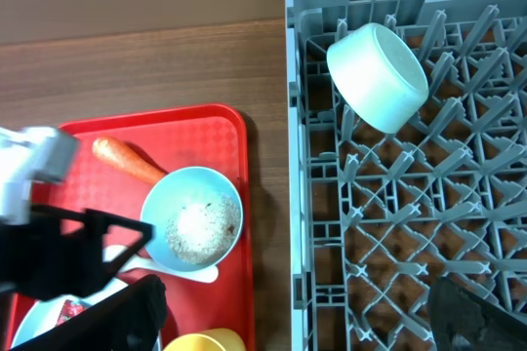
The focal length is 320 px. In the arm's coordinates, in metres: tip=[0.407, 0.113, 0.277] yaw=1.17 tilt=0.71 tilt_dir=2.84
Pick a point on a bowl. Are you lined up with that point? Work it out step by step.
Bowl: at (191, 179)
Spot straight below the gripper: (316, 273)
Gap right in the image ~ -0.148 m
Gap up in the image ~ 0.107 m
Image right, in the arm's axes = (cos(yaw), sin(yaw)) = (cos(1.17), sin(1.17)) = (0.390, 0.921)
Image up, in the arm's axes = (-sin(yaw), cos(yaw)) = (-0.921, 0.390)
Move = gap right * image right + gap up * image up = -0.148 * (0.390, 0.921) + 0.107 * (-0.921, 0.390) = (-0.156, -0.095) m
Target = tip + move = (0.407, 0.113) + (-0.156, -0.095) = (0.251, 0.018) m
Distance to move = sqrt((-0.156)**2 + (-0.095)**2) = 0.183 m
Lined up (within 0.02 m)? 0.183 >= 0.02, so no
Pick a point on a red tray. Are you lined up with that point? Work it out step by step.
Red tray: at (184, 136)
Spot straight below the gripper: (316, 273)
Gap right in the image ~ -0.178 m
Gap up in the image ~ 0.176 m
Image right, in the arm's axes = (cos(yaw), sin(yaw)) = (cos(1.17), sin(1.17)) = (0.390, 0.921)
Image up, in the arm's axes = (-sin(yaw), cos(yaw)) = (-0.921, 0.390)
Move = gap right * image right + gap up * image up = -0.178 * (0.390, 0.921) + 0.176 * (-0.921, 0.390) = (-0.232, -0.095) m
Target = tip + move = (0.407, 0.113) + (-0.232, -0.095) = (0.175, 0.018) m
Distance to move = sqrt((-0.232)**2 + (-0.095)**2) = 0.251 m
Lined up (within 0.02 m)? 0.251 >= 0.02, so no
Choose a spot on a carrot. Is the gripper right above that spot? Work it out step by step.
Carrot: at (115, 154)
Spot straight below the gripper: (316, 273)
Gap right in the image ~ -0.252 m
Gap up in the image ~ 0.142 m
Image right, in the arm's axes = (cos(yaw), sin(yaw)) = (cos(1.17), sin(1.17)) = (0.390, 0.921)
Image up, in the arm's axes = (-sin(yaw), cos(yaw)) = (-0.921, 0.390)
Move = gap right * image right + gap up * image up = -0.252 * (0.390, 0.921) + 0.142 * (-0.921, 0.390) = (-0.229, -0.177) m
Target = tip + move = (0.407, 0.113) + (-0.229, -0.177) = (0.178, -0.064) m
Distance to move = sqrt((-0.229)**2 + (-0.177)**2) = 0.289 m
Lined up (within 0.02 m)? 0.289 >= 0.02, so no
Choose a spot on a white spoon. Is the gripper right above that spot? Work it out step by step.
White spoon: at (204, 276)
Spot straight below the gripper: (316, 273)
Gap right in the image ~ -0.133 m
Gap up in the image ~ -0.005 m
Image right, in the arm's axes = (cos(yaw), sin(yaw)) = (cos(1.17), sin(1.17)) = (0.390, 0.921)
Image up, in the arm's axes = (-sin(yaw), cos(yaw)) = (-0.921, 0.390)
Move = gap right * image right + gap up * image up = -0.133 * (0.390, 0.921) + (-0.005) * (-0.921, 0.390) = (-0.047, -0.124) m
Target = tip + move = (0.407, 0.113) + (-0.047, -0.124) = (0.360, -0.011) m
Distance to move = sqrt((-0.047)**2 + (-0.124)**2) = 0.133 m
Lined up (within 0.02 m)? 0.133 >= 0.02, so no
